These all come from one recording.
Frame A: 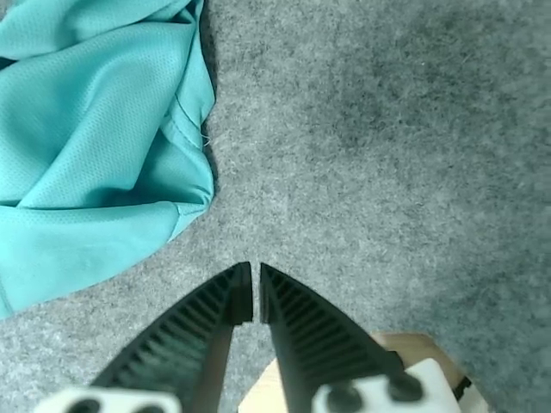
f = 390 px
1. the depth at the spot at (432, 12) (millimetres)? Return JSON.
{"answer_mm": 185}
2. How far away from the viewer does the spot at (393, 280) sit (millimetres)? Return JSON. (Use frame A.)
{"answer_mm": 234}
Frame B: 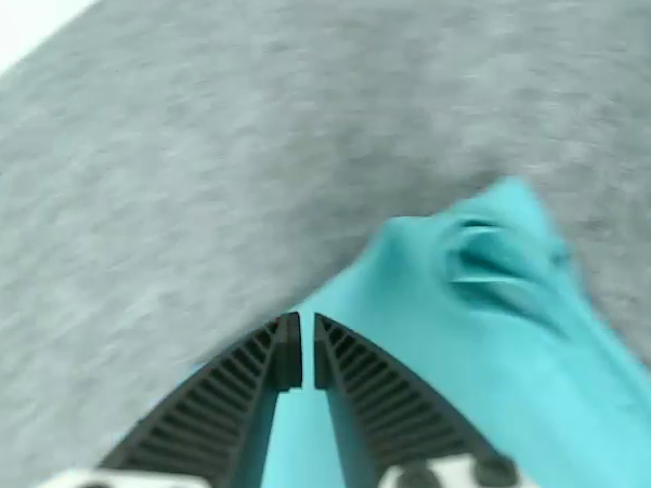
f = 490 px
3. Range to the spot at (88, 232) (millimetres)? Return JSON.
{"answer_mm": 196}
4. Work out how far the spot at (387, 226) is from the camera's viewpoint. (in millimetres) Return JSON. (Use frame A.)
{"answer_mm": 222}
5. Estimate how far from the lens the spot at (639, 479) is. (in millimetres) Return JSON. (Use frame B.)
{"answer_mm": 178}
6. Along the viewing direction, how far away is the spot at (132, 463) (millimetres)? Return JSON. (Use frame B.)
{"answer_mm": 79}
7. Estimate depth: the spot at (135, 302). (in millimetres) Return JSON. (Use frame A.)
{"answer_mm": 242}
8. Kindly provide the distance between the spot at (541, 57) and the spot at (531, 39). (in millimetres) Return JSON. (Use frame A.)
{"answer_mm": 11}
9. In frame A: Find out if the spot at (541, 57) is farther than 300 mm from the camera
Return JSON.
{"answer": false}
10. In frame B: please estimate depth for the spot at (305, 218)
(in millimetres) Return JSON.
{"answer_mm": 190}
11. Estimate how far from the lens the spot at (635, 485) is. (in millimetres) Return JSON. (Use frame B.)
{"answer_mm": 177}
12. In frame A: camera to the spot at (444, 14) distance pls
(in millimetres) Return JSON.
{"answer_mm": 185}
